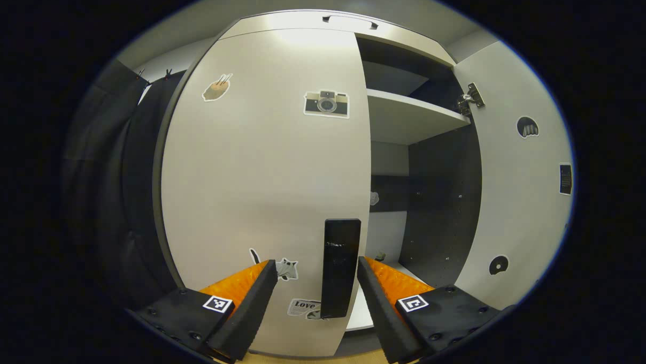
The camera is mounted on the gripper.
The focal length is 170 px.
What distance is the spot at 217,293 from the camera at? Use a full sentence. From the look of it, the spot at 217,293 is 7.0 cm from the camera.
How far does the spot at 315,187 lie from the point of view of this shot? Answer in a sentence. The distance between the camera and the spot at 315,187 comes out to 16.6 cm.
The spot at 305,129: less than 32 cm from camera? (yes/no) yes
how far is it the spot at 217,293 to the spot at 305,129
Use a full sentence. In the real scene, the spot at 217,293 and the spot at 305,129 are separated by 17.8 cm, point to point.
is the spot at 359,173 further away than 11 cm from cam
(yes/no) yes
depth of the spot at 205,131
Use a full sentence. The z-distance from the camera to the spot at 205,131 is 15.4 cm.
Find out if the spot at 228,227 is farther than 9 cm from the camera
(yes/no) yes
